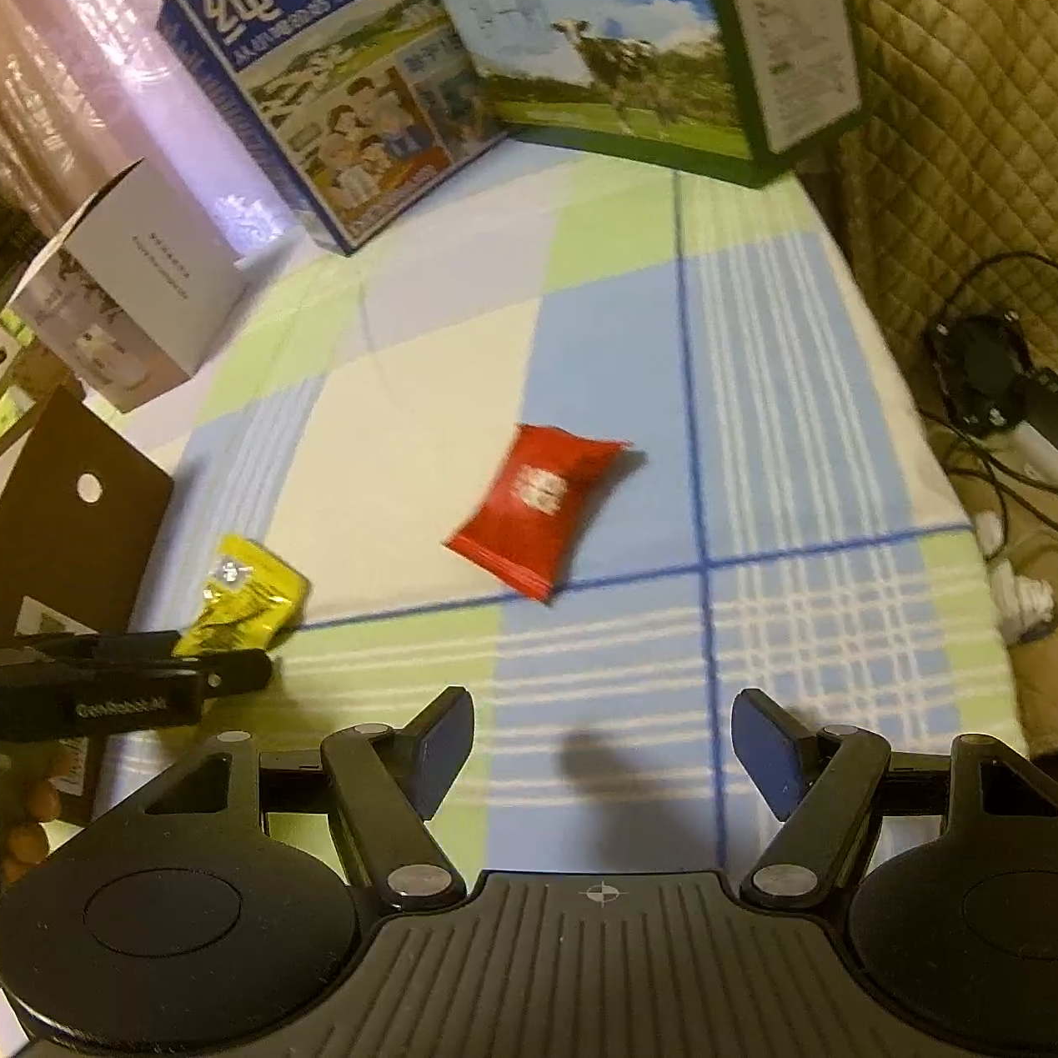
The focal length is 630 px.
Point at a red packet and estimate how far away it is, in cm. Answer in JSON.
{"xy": [521, 533], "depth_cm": 21.8}
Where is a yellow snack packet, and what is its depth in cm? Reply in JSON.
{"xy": [253, 593], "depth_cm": 26.2}
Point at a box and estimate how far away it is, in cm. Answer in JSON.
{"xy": [345, 81], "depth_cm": 33.8}
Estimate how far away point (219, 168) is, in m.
1.148
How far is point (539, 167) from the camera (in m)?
0.402
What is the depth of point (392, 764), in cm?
9.5
